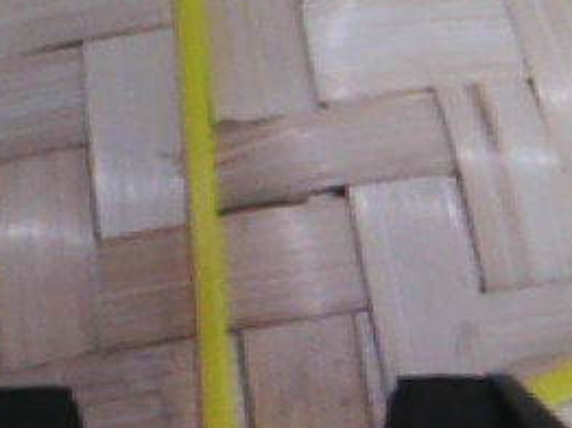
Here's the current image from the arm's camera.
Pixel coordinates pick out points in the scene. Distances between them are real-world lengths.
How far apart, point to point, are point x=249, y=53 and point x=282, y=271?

about 3.3 centimetres

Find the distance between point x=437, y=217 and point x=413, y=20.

about 3.1 centimetres

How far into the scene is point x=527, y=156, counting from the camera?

about 15.9 centimetres

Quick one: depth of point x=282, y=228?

about 14.9 centimetres

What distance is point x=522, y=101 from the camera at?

about 16.2 centimetres

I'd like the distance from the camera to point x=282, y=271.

about 14.7 centimetres

